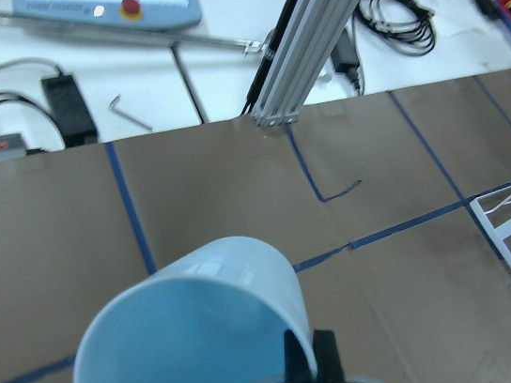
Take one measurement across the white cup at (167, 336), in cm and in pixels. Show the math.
Real size ≈ 8.1 cm
Endpoints: (77, 356), (304, 306)
Size in pixels = √((304 − 77)² + (356 − 306)²) = 232 px
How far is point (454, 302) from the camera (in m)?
0.596
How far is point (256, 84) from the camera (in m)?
0.606
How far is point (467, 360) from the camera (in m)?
0.558
